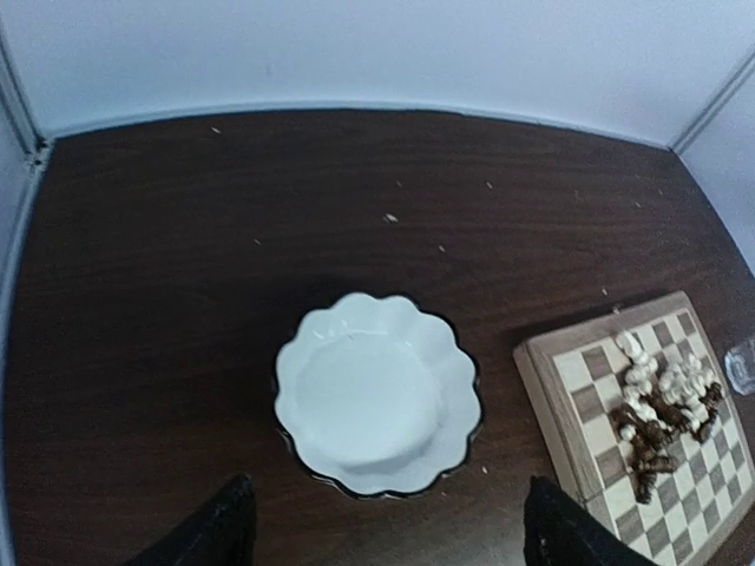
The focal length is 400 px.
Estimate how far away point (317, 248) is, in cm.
33.6
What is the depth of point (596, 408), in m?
0.299
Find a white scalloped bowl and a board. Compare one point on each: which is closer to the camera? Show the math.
White scalloped bowl: at (379, 412), depth ~ 27.3 cm
Board: at (572, 366), depth ~ 31.3 cm
Depths: 27.3 < 31.3
Answer: white scalloped bowl
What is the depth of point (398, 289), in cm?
33.7
